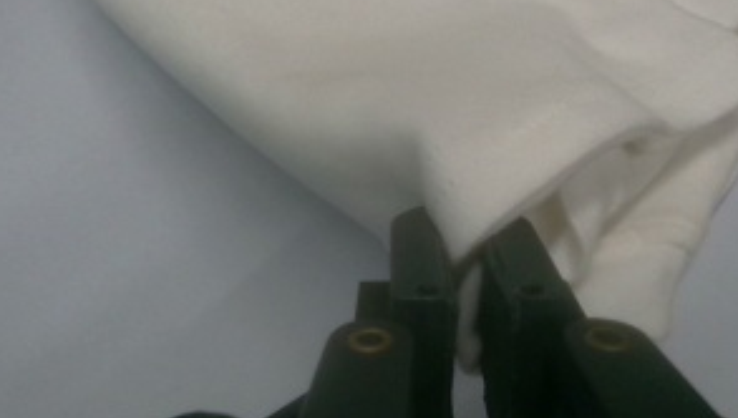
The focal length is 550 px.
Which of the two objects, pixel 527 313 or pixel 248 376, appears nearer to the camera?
pixel 527 313

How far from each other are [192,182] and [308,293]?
4.5 centimetres

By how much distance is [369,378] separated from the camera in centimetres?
6.4

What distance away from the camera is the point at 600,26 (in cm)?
12.2

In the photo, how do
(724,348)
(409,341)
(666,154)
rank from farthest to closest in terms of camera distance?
(724,348)
(666,154)
(409,341)

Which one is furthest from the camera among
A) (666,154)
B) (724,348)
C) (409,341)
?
(724,348)

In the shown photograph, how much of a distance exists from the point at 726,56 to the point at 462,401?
91 mm

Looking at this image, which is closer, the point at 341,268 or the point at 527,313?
the point at 527,313

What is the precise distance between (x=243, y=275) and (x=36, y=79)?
9.0 cm

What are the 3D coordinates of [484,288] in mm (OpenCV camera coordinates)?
(19, 13, 87)

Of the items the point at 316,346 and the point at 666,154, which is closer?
the point at 666,154

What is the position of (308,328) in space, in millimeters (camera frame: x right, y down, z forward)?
(-14, 29, 130)

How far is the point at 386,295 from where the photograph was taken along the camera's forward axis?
0.086m

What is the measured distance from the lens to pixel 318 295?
13.4 centimetres

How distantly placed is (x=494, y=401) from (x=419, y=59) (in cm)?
7.2

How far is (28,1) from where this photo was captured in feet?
0.585

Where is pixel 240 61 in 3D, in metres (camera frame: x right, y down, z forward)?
(-0.028, -0.032, 0.123)

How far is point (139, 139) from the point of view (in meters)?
0.155

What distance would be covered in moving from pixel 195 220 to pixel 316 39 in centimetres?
5.6

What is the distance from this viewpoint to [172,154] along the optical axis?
152mm

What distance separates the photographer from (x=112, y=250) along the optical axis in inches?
5.54

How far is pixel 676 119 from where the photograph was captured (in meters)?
0.100

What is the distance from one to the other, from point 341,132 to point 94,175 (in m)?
0.082
